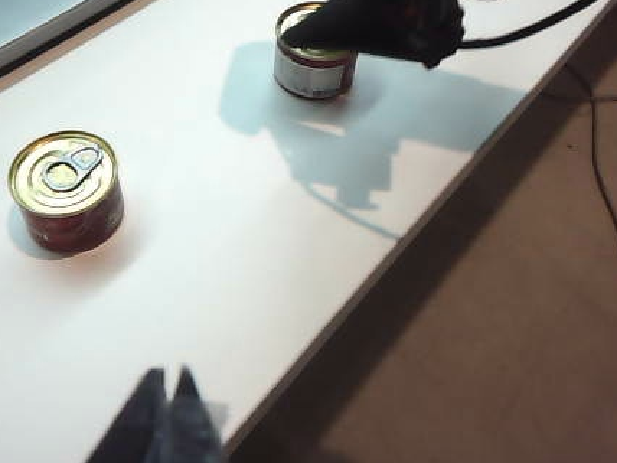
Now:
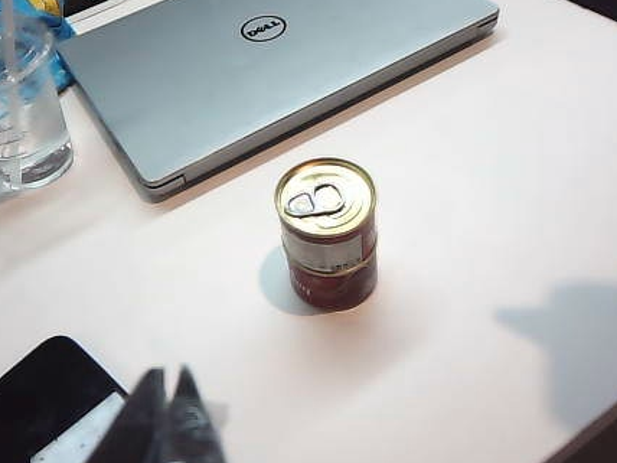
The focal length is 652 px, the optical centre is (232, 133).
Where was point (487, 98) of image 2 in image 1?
[218, 14]
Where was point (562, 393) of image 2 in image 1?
[296, 299]
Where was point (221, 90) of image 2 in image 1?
out of view
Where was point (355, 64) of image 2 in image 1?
out of view
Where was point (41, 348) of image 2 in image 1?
out of view
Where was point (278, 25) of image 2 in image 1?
out of view
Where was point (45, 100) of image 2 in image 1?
out of view
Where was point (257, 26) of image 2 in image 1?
out of view
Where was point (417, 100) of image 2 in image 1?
[149, 20]
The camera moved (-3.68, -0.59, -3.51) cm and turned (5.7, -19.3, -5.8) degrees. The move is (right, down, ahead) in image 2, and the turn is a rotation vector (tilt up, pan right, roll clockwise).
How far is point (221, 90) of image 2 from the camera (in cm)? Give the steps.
In image 1: out of view, so can't triangulate
Estimated depth ≈ 51.6 cm
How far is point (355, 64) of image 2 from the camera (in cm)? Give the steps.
In image 1: out of view, so can't triangulate
Estimated depth ≈ 51.2 cm
